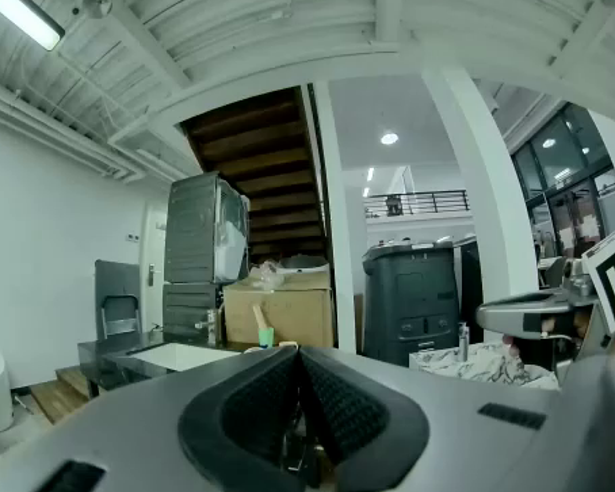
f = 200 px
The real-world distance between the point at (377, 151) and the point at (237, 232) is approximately 373 cm.
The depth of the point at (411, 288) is 112 cm.
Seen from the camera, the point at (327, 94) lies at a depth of 132 cm.
